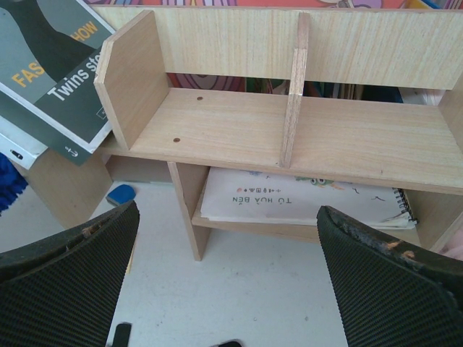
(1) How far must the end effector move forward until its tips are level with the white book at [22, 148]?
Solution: Roughly 4.8 inches.
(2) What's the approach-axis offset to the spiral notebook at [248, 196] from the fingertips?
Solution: Roughly 6.5 inches.
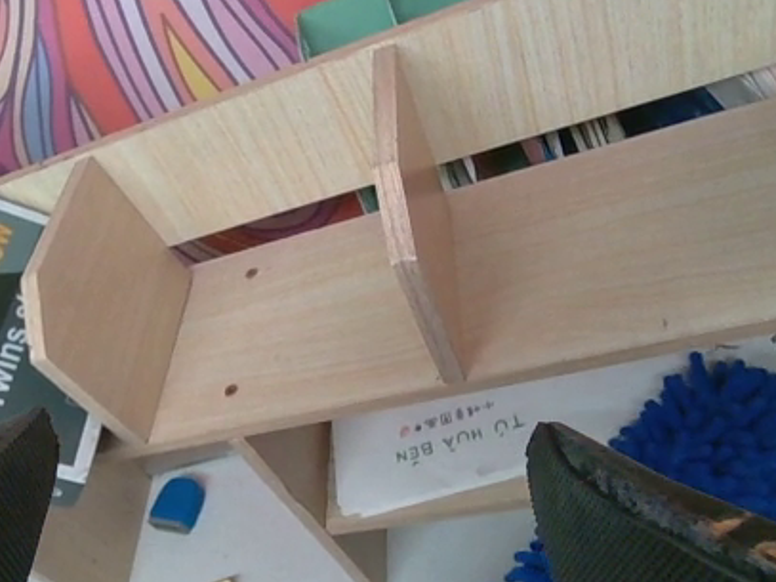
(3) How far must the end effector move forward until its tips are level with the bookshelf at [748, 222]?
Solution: Roughly 7.6 inches.
